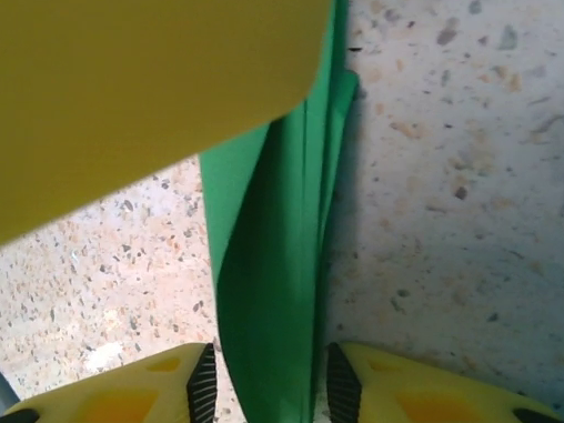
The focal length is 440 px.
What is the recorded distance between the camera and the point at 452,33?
7.4cm

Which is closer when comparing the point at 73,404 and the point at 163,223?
the point at 73,404

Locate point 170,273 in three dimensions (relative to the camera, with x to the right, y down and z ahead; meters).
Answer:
(-0.033, 0.018, 0.128)

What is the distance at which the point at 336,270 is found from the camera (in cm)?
9.3

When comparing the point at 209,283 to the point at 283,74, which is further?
the point at 209,283

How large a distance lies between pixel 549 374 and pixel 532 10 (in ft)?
0.190

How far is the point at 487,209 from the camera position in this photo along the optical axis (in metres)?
0.074

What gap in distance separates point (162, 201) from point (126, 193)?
0.061 ft

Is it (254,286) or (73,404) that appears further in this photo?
(254,286)

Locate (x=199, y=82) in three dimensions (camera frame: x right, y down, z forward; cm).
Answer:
(-0.6, -1.0, 3.2)

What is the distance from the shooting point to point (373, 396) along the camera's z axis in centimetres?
6.7

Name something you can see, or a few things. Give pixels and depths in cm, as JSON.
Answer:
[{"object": "folded paper", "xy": [270, 267], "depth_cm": 9.6}]

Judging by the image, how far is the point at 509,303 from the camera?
7.4 cm

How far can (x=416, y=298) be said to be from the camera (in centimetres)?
8.4

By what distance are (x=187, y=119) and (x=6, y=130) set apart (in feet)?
0.041

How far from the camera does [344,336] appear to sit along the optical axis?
9.4cm

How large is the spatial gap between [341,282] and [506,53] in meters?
0.052

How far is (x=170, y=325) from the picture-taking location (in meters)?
0.130
